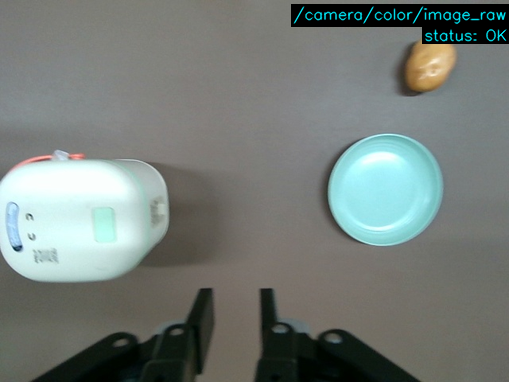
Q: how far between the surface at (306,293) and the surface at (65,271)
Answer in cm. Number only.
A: 39.9
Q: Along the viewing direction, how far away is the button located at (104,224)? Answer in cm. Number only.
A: 38.2
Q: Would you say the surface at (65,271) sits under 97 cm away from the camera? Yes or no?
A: yes
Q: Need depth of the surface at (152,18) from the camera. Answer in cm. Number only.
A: 52.2
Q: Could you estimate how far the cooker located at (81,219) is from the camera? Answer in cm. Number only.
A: 37.8
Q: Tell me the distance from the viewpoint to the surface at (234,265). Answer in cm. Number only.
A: 57.6
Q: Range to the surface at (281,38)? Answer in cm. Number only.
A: 52.6
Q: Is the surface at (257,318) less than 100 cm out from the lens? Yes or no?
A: yes
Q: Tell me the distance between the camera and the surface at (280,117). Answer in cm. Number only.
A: 54.2
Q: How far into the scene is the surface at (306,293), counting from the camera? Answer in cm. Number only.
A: 58.2
